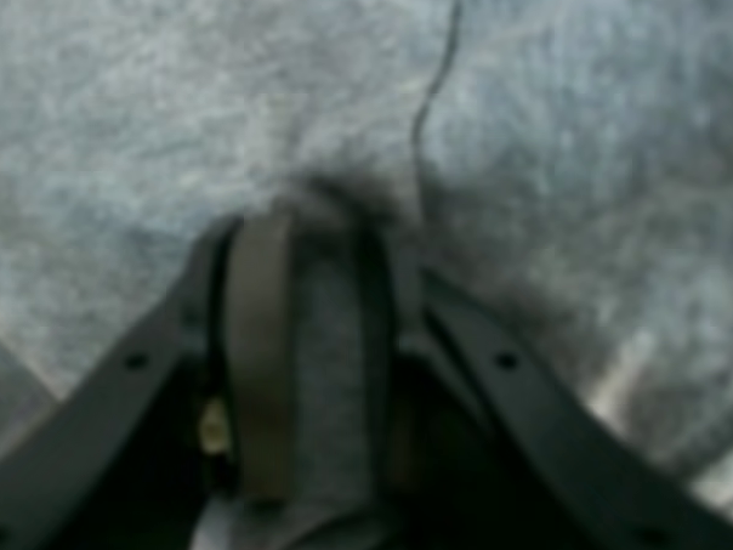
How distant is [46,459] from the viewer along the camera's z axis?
65 mm

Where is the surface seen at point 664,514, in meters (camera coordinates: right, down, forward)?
(0.027, 0.022, 0.061)

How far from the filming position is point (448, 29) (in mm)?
110

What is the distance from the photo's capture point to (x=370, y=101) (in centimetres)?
11.3

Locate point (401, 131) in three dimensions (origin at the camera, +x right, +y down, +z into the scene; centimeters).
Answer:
(0.5, -2.3, 11.1)

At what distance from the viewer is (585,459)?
2.67 inches

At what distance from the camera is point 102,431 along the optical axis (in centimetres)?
7.0

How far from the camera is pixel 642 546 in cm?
5.7

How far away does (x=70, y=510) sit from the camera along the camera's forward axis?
0.059 m

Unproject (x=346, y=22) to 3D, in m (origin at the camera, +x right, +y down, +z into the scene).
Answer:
(-0.004, -0.043, 0.115)

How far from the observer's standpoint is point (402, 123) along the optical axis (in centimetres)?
11.1

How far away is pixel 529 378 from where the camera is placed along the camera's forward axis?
3.15 inches
